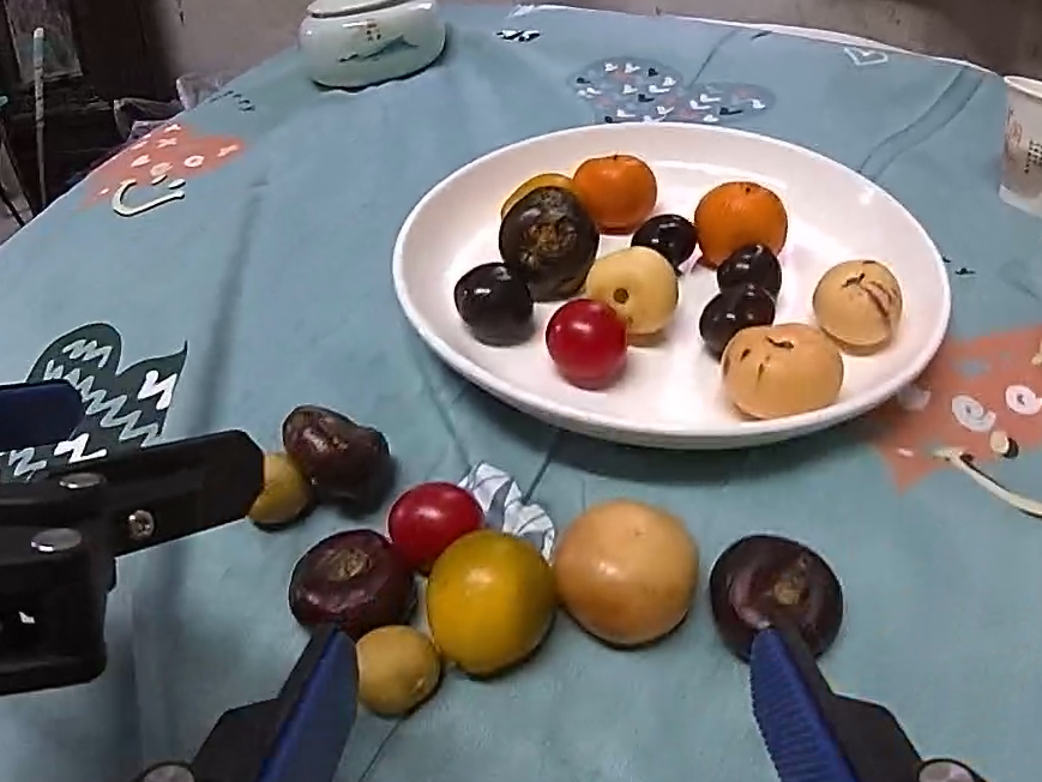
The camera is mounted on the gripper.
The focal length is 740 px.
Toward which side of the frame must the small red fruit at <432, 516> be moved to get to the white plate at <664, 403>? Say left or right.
right
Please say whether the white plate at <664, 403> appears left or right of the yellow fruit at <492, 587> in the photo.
right
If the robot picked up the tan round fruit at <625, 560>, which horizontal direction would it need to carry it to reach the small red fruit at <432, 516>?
left
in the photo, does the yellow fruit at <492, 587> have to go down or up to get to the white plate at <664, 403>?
up
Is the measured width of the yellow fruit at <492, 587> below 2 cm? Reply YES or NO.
NO
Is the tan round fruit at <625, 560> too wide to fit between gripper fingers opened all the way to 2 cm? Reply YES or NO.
YES
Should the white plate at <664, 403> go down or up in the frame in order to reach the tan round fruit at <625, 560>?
down
